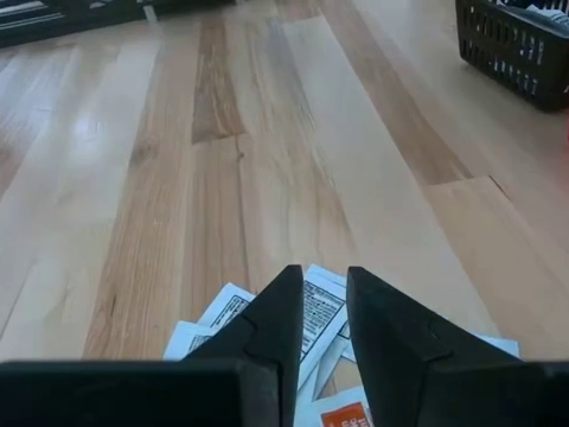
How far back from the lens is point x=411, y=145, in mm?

235 mm

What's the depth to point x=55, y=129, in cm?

31.5 cm

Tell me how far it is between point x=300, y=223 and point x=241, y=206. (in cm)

3.8 cm

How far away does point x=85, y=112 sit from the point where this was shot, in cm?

32.8 cm

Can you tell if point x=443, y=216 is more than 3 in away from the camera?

yes

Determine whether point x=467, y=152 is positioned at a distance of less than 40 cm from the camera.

yes

